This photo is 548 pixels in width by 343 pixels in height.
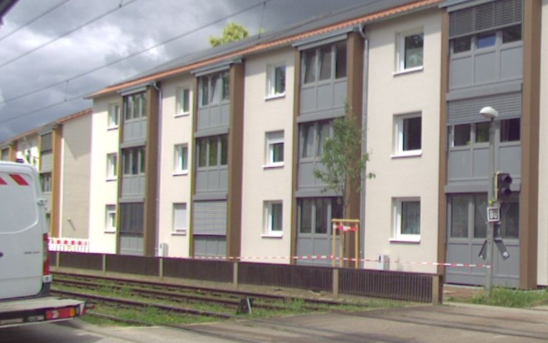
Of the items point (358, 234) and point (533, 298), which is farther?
point (358, 234)

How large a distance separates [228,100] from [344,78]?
7718 millimetres

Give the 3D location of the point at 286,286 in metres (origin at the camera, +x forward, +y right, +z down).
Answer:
(17.18, 0.32, 2.74)

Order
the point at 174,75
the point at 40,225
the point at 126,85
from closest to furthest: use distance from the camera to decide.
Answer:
the point at 40,225 → the point at 174,75 → the point at 126,85

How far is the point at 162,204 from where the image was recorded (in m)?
34.2

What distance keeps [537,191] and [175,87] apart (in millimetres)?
20270

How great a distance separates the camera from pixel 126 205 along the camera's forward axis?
119ft

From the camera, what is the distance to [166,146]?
112 ft

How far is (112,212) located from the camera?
1525 inches

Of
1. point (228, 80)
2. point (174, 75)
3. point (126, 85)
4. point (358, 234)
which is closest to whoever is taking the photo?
point (358, 234)

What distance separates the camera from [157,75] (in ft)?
119

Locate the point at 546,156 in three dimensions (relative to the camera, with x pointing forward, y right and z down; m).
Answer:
(17.65, 7.19, -0.42)

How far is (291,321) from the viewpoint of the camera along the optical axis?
36.0ft

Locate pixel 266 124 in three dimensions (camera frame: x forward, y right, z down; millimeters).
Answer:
(27851, -221, -1782)

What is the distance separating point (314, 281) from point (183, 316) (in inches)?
162

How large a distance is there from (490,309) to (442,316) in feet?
5.92

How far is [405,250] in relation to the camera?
21515 millimetres

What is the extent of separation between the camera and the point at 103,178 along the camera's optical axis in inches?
1551

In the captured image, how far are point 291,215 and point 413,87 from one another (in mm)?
7241

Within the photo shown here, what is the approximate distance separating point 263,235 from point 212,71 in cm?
721

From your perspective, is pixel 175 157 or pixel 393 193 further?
pixel 175 157

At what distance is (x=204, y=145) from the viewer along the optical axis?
31.3 m

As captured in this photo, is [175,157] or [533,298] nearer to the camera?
[533,298]
